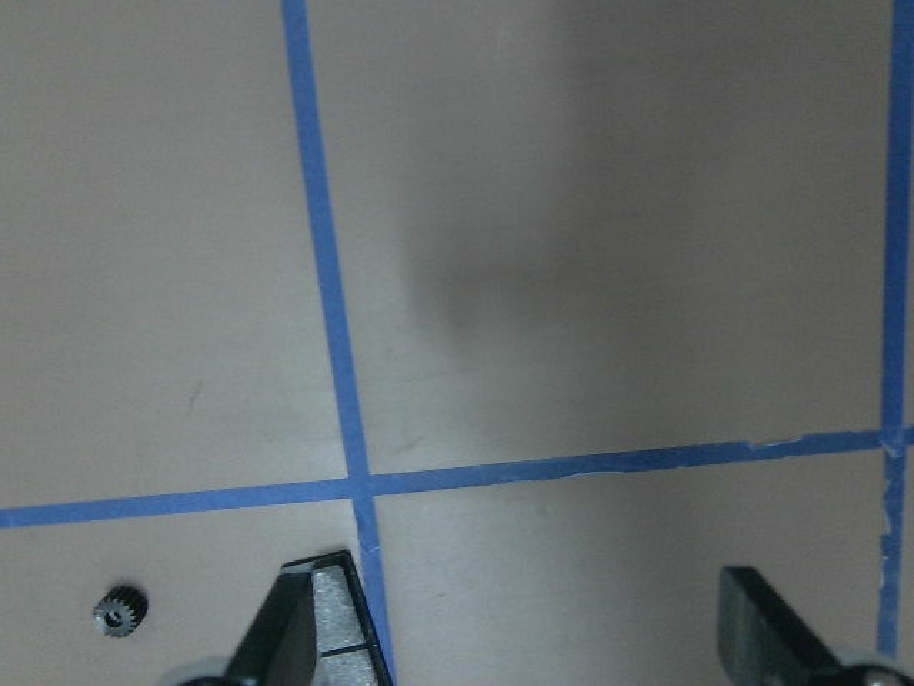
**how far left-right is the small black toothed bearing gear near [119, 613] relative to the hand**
left: 17.9 cm

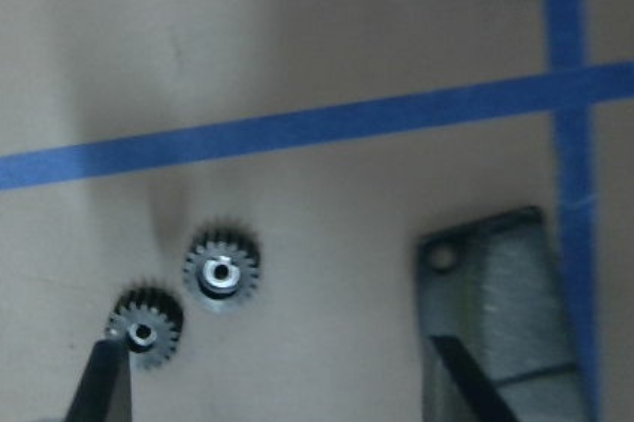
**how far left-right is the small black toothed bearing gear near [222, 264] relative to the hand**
left: 1.2 cm

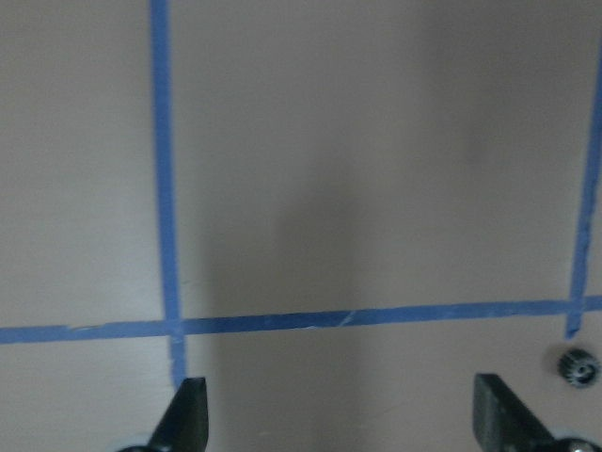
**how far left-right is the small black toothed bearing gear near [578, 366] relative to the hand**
right: 15.7 cm

